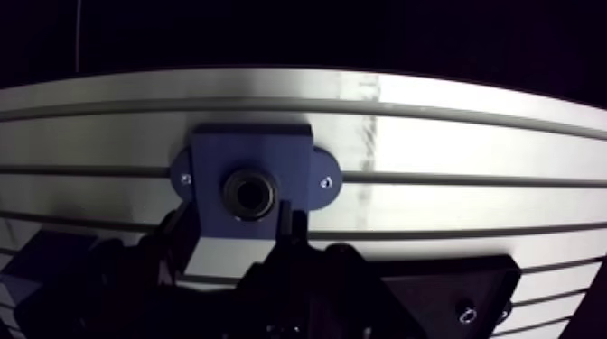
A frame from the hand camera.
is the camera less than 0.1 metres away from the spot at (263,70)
no
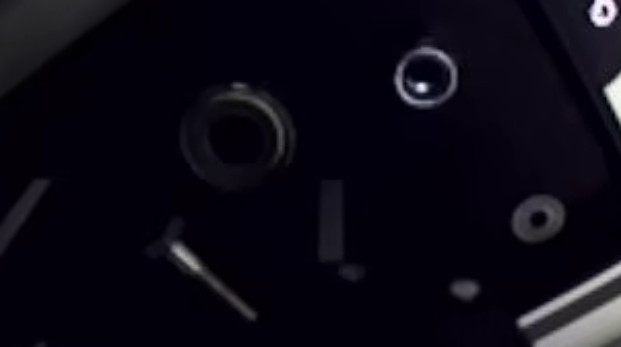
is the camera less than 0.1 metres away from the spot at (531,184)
no
